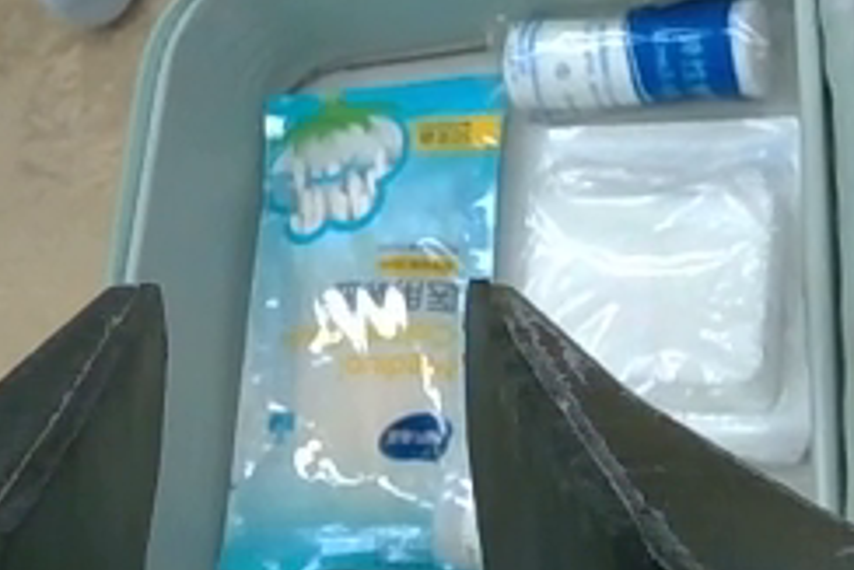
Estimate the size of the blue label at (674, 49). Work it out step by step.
True span ~ 3.0 cm
Edge pixels: (631, 51), (733, 47)
Span in pixels = sqrt((733 - 631)**2 + (51 - 47)**2) = 102 px
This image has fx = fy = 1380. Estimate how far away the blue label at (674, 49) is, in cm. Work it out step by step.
Distance from the camera = focal length * true span / span in pixels = 1380 * 3.0 / 102 = 40.6 cm
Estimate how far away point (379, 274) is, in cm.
46.6
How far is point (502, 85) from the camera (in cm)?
46.9
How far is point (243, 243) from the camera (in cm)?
49.9
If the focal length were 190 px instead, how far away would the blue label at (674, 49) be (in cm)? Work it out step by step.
Distance from the camera = focal length * true span / span in pixels = 190 * 3.0 / 102 = 5.6 cm
